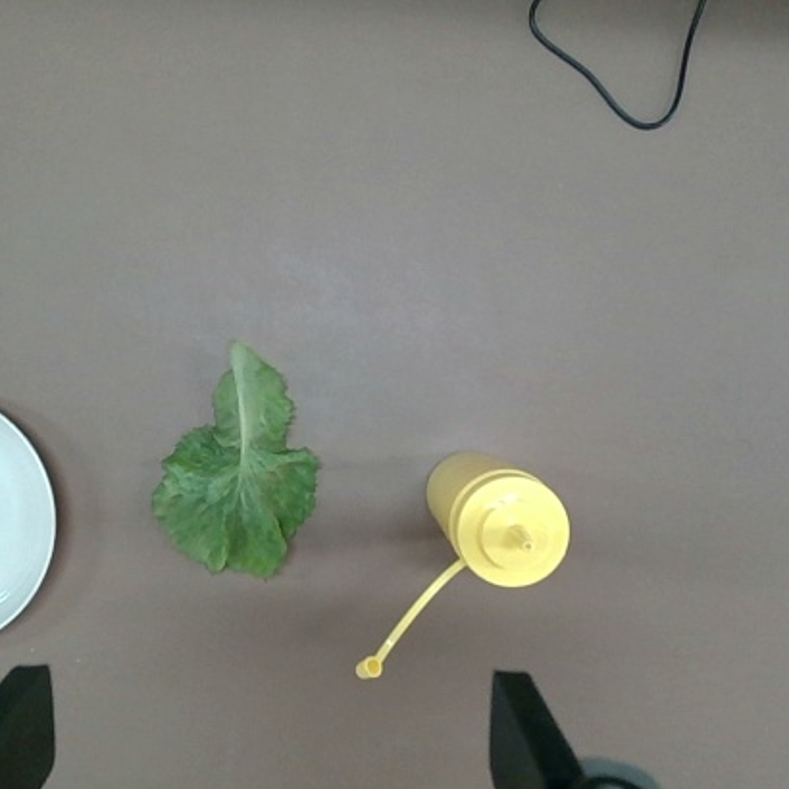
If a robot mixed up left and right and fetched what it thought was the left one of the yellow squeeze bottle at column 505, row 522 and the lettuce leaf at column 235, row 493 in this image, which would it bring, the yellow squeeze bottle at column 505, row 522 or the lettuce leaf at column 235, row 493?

The yellow squeeze bottle

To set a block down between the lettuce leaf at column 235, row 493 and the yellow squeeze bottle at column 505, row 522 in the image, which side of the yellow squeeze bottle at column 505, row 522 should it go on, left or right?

Left

